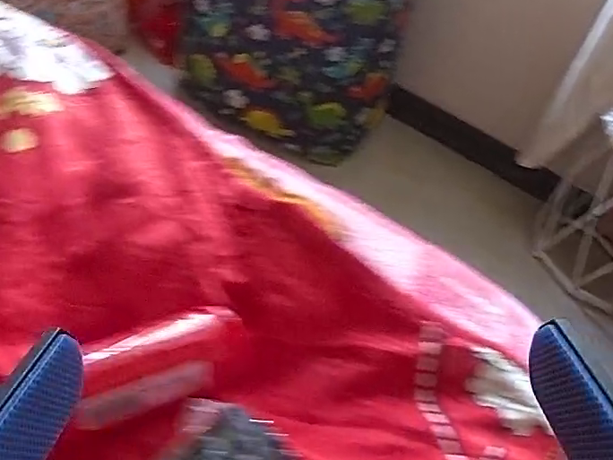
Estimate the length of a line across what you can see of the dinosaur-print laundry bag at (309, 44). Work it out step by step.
Physical size ≈ 47.8 cm
Opposite edges: (188, 13), (394, 66)
Size in pixels = √((394 − 188)² + (66 − 13)²) = 213 px
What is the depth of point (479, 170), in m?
1.506
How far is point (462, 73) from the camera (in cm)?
141.7
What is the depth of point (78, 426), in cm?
17.7
